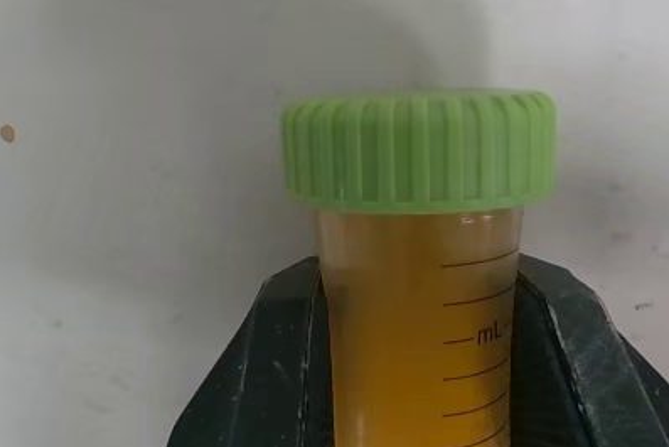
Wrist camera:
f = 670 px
Which 3D move takes the yellow test tube at (418, 181) to the cap at (413, 149), stated as camera left/right, up/down and forward/back distances? [centimetres] 0.1cm left, then 0.4cm up, then 0.0cm back
Is the cap at (413, 149) narrower than 2.9cm or not? Reply YES or NO. YES
